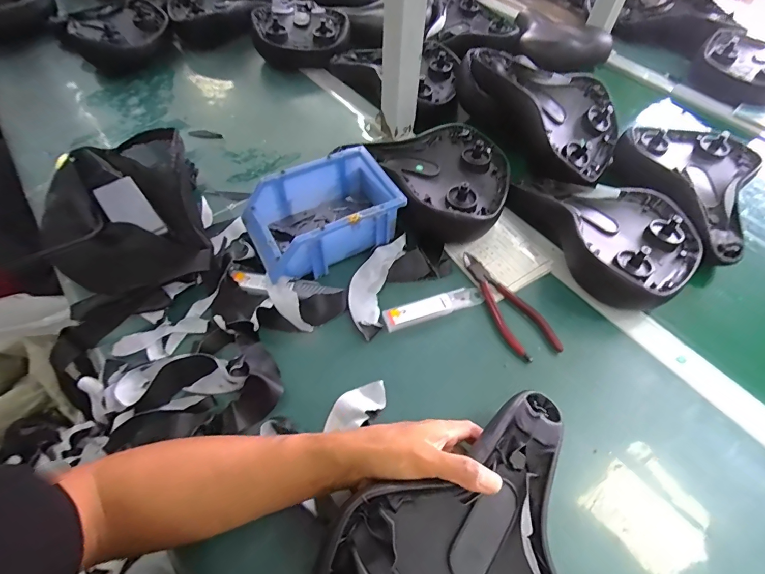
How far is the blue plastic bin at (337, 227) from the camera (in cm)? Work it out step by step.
Opposite edges: (257, 254), (396, 185)
Physical size across the view ≈ 19.4 cm
Size in pixels = sqrt((396 - 257)^2 + (254 - 185)^2) = 155 px
Focal length ≈ 390 px
Distance = focal length * physical size / size in pixels = 390 * 19.4 / 155 = 48.8 cm
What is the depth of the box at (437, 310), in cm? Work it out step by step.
Opposite edges: (384, 322), (480, 293)
Physical size across the view ≈ 11.6 cm
Size in pixels = sqrt((480 - 384)^2 + (322 - 293)^2) = 100 px
Distance = focal length * physical size / size in pixels = 390 * 11.6 / 100 = 45.2 cm
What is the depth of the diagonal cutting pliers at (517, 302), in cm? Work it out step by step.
Opposite edges: (464, 253), (563, 351)
Physical size across the view ≈ 16.6 cm
Size in pixels = sqrt((563 - 464)^2 + (351 - 253)^2) = 139 px
Distance = focal length * physical size / size in pixels = 390 * 16.6 / 139 = 46.6 cm
